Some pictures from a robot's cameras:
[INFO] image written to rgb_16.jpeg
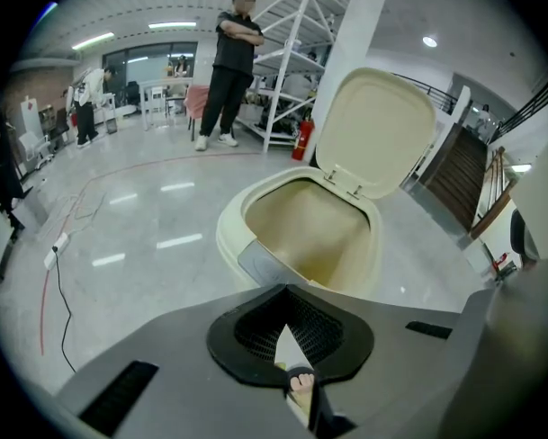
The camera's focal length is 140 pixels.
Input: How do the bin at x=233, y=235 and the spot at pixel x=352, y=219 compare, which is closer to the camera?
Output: The bin at x=233, y=235 is nearer the lens.
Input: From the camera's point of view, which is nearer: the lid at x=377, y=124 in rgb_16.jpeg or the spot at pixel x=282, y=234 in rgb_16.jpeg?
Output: Looks like the lid at x=377, y=124 in rgb_16.jpeg.
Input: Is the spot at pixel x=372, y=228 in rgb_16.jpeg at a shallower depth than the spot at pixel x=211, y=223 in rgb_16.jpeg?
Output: Yep
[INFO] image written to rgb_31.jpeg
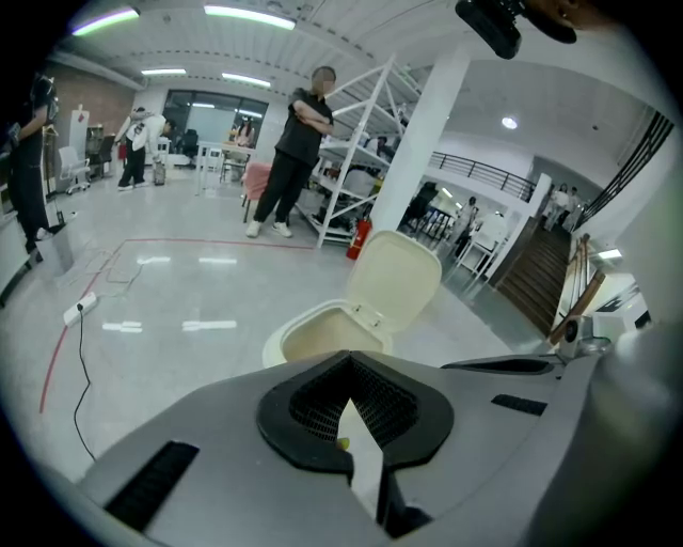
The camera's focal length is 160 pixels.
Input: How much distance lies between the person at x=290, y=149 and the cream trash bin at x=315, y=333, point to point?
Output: They're about 133.3 centimetres apart.
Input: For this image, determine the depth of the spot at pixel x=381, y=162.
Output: Maybe 139.0 centimetres.
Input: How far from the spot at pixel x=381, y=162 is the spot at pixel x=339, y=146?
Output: They're about 44.0 centimetres apart.
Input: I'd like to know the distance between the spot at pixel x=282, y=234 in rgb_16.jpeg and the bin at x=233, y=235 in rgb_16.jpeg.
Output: The distance is about 30.4 centimetres.
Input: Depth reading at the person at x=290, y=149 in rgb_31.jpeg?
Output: I'd estimate 104.6 centimetres.
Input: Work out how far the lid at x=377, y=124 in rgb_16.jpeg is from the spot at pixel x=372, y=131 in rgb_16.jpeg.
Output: Estimated: 1.7 centimetres.
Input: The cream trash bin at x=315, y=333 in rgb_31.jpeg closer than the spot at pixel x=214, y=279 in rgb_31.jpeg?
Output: Yep
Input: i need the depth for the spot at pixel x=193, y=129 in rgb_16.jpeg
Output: Roughly 122.4 centimetres from the viewpoint.
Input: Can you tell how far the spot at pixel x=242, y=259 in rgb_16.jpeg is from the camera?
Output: It's 12.5 centimetres away.
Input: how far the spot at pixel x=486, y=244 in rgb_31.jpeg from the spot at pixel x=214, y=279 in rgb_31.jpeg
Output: Approximately 287.1 centimetres.
